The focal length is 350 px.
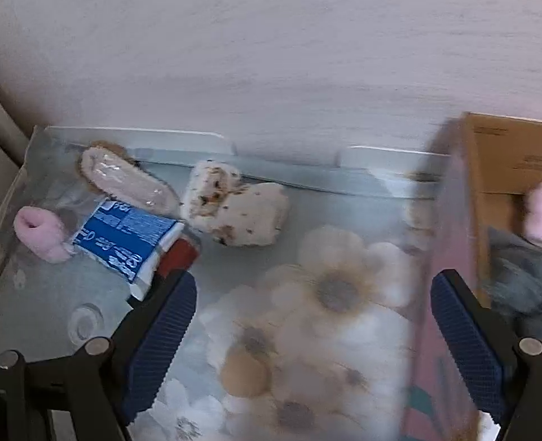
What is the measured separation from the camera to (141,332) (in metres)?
0.081

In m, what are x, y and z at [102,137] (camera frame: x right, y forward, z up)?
(-0.182, 0.332, 0.082)

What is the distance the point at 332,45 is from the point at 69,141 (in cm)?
31.8

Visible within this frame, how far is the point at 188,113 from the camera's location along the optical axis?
0.282 meters

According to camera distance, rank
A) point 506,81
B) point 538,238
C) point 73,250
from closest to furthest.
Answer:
point 506,81, point 538,238, point 73,250

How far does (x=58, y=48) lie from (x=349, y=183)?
28.3cm

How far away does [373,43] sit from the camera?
18.5cm

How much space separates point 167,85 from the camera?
256 millimetres

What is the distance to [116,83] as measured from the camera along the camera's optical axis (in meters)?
0.259

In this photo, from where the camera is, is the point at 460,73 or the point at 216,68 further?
the point at 216,68

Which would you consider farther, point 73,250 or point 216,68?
point 73,250

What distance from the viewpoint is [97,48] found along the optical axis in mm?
226

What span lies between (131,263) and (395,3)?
251mm

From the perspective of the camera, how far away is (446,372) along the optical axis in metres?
0.164

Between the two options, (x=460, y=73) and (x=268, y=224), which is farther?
(x=268, y=224)

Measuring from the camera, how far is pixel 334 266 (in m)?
0.271

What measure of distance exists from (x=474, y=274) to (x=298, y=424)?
160 millimetres

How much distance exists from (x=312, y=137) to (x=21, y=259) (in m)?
0.339

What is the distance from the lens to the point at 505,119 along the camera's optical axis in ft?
0.632

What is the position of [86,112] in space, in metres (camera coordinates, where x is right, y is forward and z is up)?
(-0.188, 0.298, 0.101)

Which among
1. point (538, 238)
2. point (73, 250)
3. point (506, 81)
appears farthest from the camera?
point (73, 250)

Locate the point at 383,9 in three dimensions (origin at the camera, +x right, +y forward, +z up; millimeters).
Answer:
(62, 162, 118)

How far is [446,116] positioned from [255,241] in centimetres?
17.0
